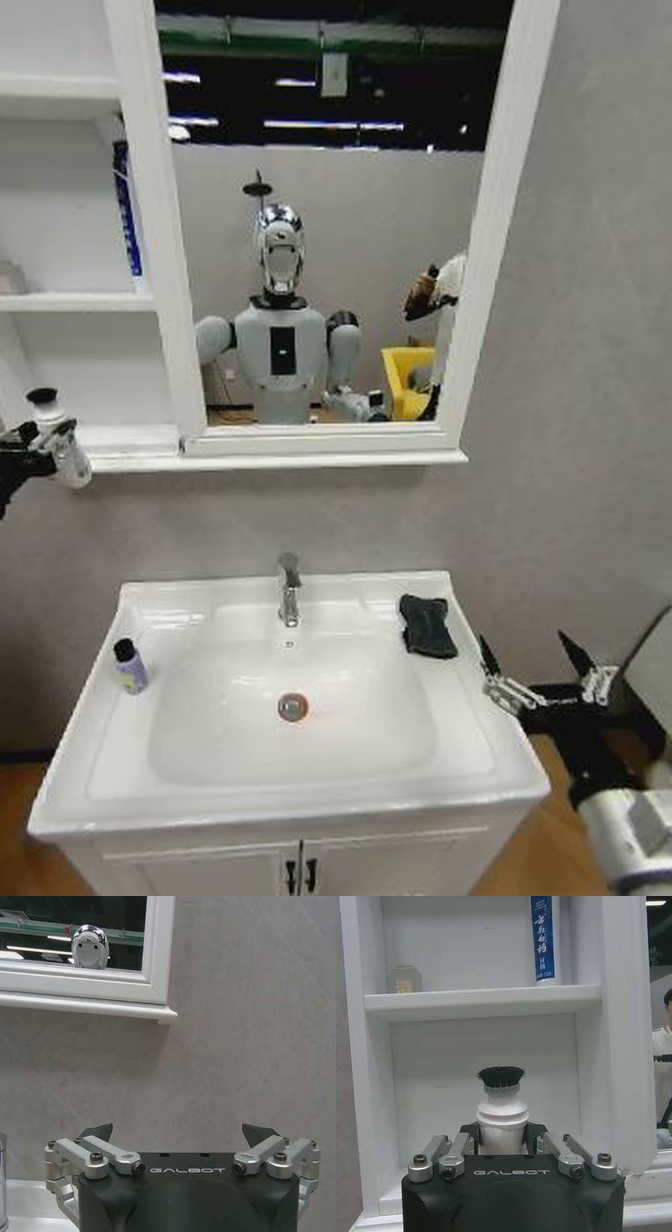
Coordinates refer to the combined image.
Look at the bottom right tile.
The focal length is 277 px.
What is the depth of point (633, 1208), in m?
0.272
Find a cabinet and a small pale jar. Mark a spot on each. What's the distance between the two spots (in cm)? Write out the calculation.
Cabinet: pixel (474, 1001), depth ≈ 29.3 cm
Small pale jar: pixel (404, 979), depth ≈ 32.0 cm
Difference across the image ≈ 8.9 cm
Depth difference = 32.0 − 29.3 = 2.7 cm
Straight-line distance = √(difference across the image² + depth difference²) = √(8.9² + 2.7²) = 9.3 cm
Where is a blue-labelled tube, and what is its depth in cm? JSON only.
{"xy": [542, 938], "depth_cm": 35.0}
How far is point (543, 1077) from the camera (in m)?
0.389
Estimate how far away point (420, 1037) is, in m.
0.380
